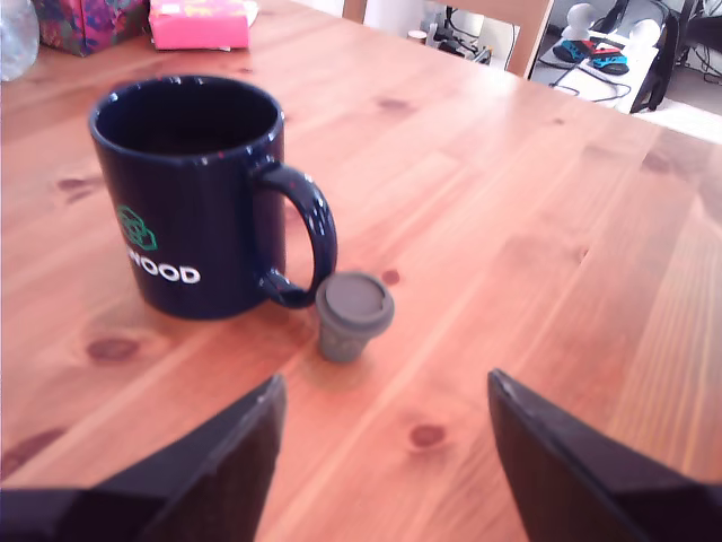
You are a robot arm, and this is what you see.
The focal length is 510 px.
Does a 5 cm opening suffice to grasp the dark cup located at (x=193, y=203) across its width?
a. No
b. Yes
a. No
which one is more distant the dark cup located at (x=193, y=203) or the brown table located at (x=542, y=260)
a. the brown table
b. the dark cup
a. the brown table
